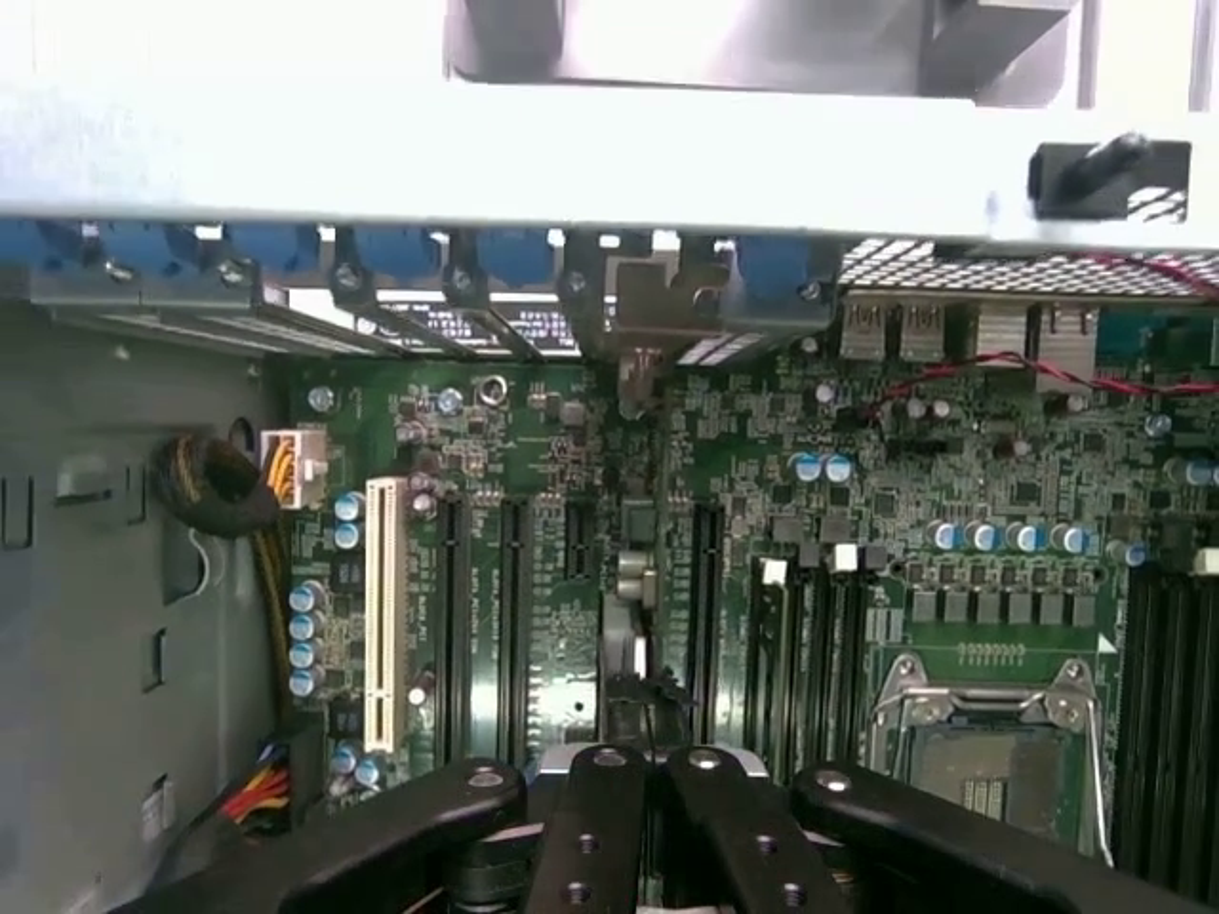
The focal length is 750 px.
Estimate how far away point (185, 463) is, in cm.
18.1
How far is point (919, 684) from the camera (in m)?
0.245
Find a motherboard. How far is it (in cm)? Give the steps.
Pixel: (873, 560)
Opposite edges: (294, 624), (1195, 588)
Size in the image = √((1195 − 294)² + (624 − 588)²) = 902 px
True size ≈ 28.6 cm
Depth = focal length × true size / size in the image = 750 × 28.6 / 902 = 23.8 cm
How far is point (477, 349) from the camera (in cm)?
21.9
